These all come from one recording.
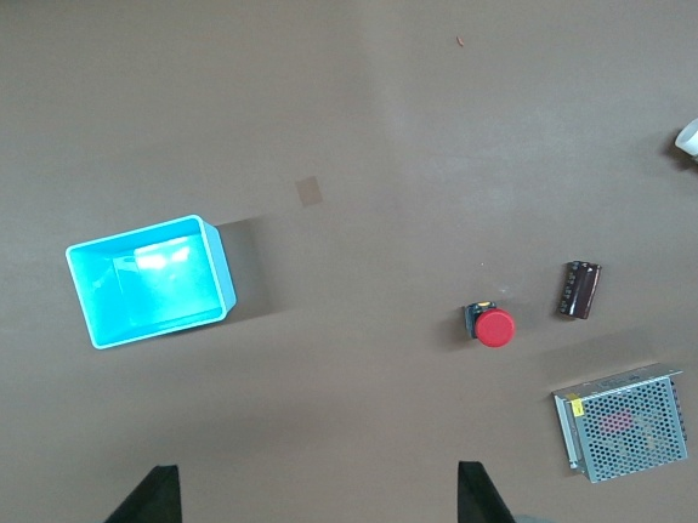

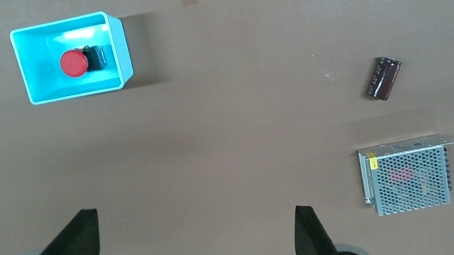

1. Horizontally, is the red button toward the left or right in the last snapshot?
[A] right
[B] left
[B]
